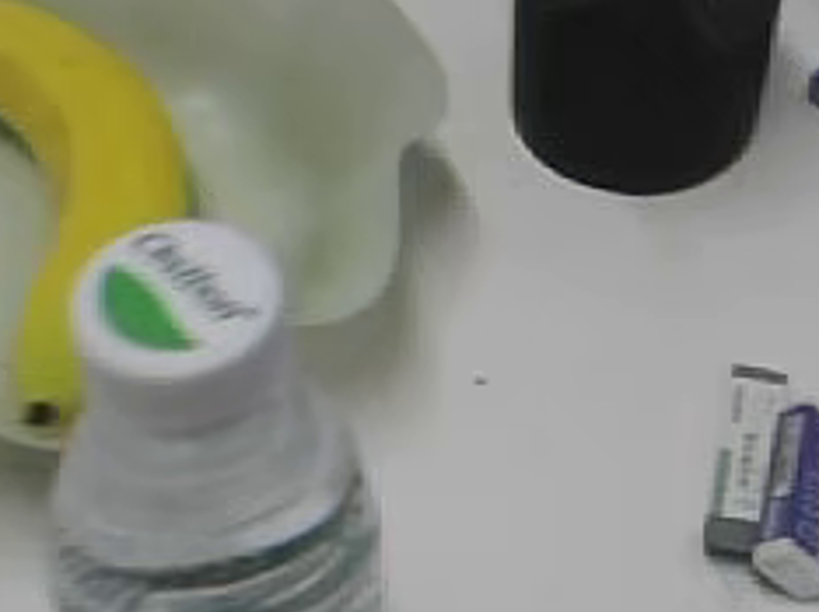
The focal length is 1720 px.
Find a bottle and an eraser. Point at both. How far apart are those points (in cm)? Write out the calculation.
Bottle: pixel (211, 505), depth: about 27.5 cm
Eraser: pixel (796, 550), depth: about 42.4 cm
Offset across the image: about 10.9 cm
Depth offset = 42.4 - 27.5 = 14.9 cm
Distance = sqrt(offset across the image^2 + depth offset^2) = sqrt(10.9^2 + 14.9^2) = 18.5 cm
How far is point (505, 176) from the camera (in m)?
0.51
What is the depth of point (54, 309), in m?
0.41
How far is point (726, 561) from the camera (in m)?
0.44
